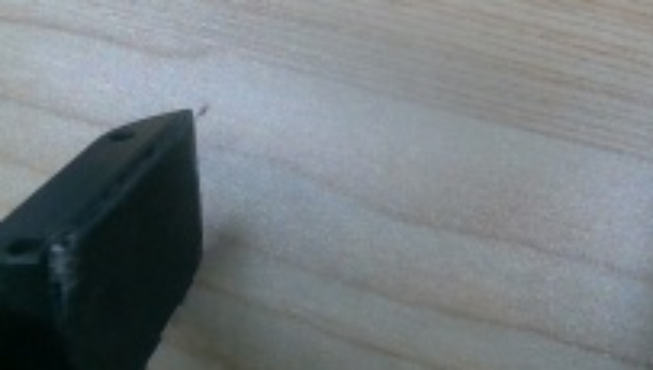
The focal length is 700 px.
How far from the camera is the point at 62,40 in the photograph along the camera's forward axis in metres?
0.123

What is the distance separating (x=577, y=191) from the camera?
0.103 m

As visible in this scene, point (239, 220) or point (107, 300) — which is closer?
point (107, 300)

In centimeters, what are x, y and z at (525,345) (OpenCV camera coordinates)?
(2.7, 2.2, 9.5)

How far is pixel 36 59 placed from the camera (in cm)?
12.2

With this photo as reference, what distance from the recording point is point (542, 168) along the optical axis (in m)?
0.105

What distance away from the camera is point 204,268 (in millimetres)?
104

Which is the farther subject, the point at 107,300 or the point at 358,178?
the point at 358,178

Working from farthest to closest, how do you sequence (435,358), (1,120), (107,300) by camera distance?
(1,120) > (435,358) > (107,300)

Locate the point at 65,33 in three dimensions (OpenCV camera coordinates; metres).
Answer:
(-0.045, -0.026, 0.124)

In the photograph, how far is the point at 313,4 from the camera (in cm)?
12.1

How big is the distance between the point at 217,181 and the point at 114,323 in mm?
40

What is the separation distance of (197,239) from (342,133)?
0.090 feet

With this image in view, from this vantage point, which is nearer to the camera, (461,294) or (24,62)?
(461,294)

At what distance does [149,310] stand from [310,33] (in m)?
0.058

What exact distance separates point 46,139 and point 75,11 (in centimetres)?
2.5

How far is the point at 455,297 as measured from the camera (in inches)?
3.89

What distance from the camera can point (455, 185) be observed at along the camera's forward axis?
106mm

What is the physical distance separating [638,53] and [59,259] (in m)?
0.094

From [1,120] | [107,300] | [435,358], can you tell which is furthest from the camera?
[1,120]

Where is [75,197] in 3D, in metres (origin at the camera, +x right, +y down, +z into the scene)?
(-0.024, 0.001, 0.071)

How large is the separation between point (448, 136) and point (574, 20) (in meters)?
0.032

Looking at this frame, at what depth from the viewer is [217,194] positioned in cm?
10.9
